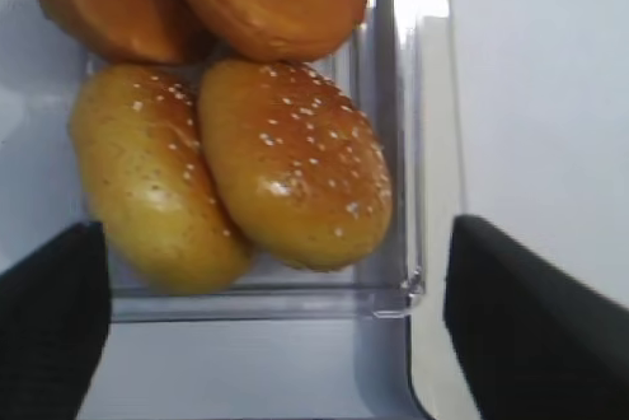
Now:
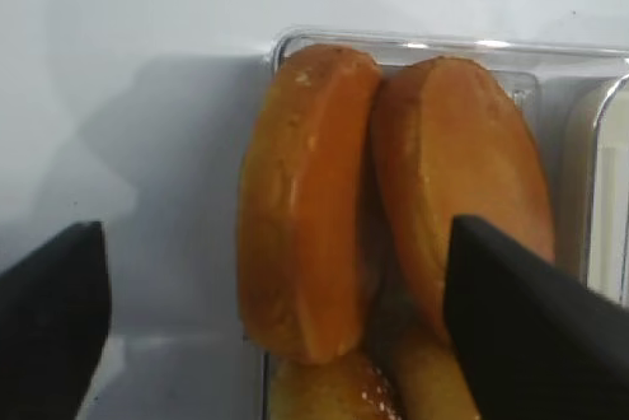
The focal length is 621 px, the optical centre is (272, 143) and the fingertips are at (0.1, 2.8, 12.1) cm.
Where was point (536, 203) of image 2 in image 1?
out of view
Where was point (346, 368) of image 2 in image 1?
[148, 68]
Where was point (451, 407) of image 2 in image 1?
[224, 88]
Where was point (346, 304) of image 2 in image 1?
[138, 9]
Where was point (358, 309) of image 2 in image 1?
[167, 31]
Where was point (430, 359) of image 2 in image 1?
[220, 64]
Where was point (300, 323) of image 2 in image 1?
out of view
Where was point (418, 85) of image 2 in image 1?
out of view
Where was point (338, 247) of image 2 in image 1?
out of view
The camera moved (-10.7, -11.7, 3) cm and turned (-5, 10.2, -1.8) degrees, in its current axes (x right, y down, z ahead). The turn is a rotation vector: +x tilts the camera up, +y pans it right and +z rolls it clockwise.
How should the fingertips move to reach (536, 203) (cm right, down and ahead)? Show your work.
Same point in image 1: out of view, so can't triangulate
Depth by eye ≈ 22.1 cm
Right of the camera = (x - centre x) * depth / focal length = (536 - 272) * 22.1 / 621 = 9.4 cm
Down from the camera = (y - centre y) * depth / focal length = (203 - 143) * 22.1 / 621 = 2.1 cm
From the fingertips = (right, down, depth) - fingertips = (9.4, 2.1, 22.1) - (0.1, 2.8, 12.1) = (9.3, -0.7, 10.0) cm
Is that point where the fingertips would close? no
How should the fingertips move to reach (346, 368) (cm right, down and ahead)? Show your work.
Same point in image 1: (148, 68)
Lens distortion: small
Without the rotation = (148, 68) rotated by (5, -10.2, 1.8) degrees = (28, 1)
Disparity in y = 1 - 368 = -367 px
Pixels from centre = 1 - 143 = -142 px
Depth = (focal length * move down - pixels from centre * move ahead) / disparity = (621 * (-11.7) - (-142) * 3) / (-367) = (-7265.7 - (-426)) / (-367) = -6839.7 / (-367) = 18.6 cm
Right of the camera = (x - centre x) * depth / focal length = (346 - 272) * 18.6 / 621 = 2.2 cm
Down from the camera = (y - centre y) * depth / focal length = (368 - 143) * 18.6 / 621 = 6.7 cm
From the fingertips = (right, down, depth) - fingertips = (2.2, 6.7, 18.6) - (0.1, 2.8, 12.1) = (2.1, 3.9, 6.5) cm
Is that point where the fingertips would close? no
